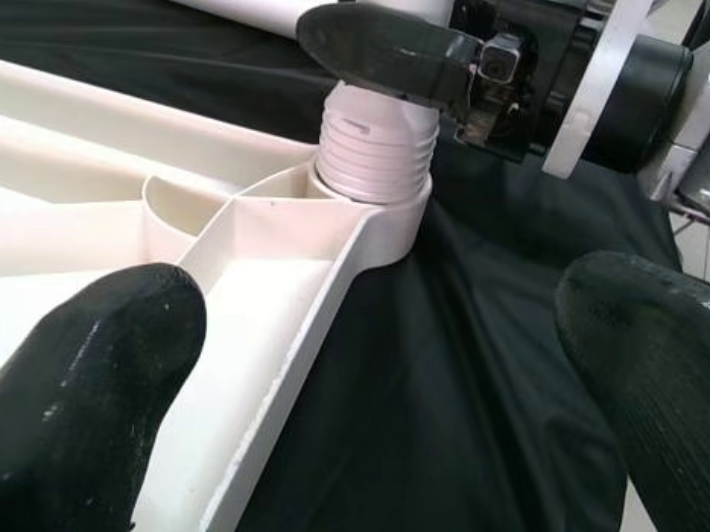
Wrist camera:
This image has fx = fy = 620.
How far does the camera sit from the surface at (484, 137)?
[a] 22.7 cm [b] 11.0 cm
Answer: [a]
How far does the camera sit from the socket located at (402, 227)?
[a] 6.2 cm [b] 26.3 cm [c] 3.0 cm [d] 12.8 cm
Answer: [b]
How far does the camera sit from the surface at (704, 63)?
[a] 13.4 cm [b] 19.6 cm [c] 9.1 cm [d] 6.2 cm
Answer: [b]
How far does the camera sit from the surface at (160, 300)?
[a] 5.2 cm [b] 3.2 cm [c] 8.6 cm [d] 1.9 cm
Answer: [c]
How far does the camera sit from the surface at (348, 309)?
[a] 24.4 cm [b] 52.9 cm
Answer: [a]
How far does the camera sit from the surface at (95, 307)?
[a] 4.7 cm [b] 11.9 cm [c] 7.4 cm
Answer: [c]
i need the depth for the surface at (437, 424)
[a] 20.9 cm [b] 34.1 cm [c] 55.5 cm [d] 90.5 cm
Answer: [a]
